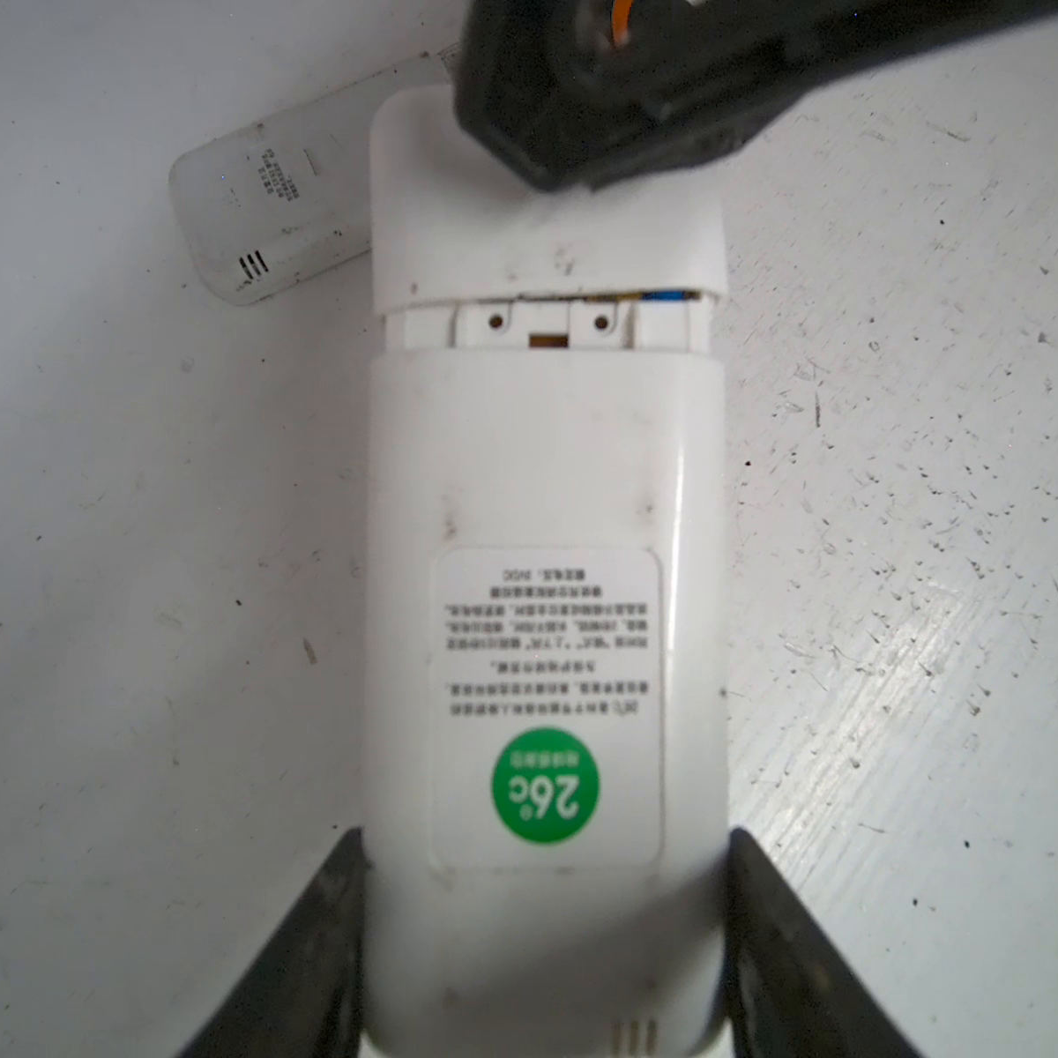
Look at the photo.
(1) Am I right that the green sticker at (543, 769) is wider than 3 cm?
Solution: No.
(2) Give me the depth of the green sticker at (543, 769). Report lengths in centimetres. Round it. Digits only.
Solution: 8
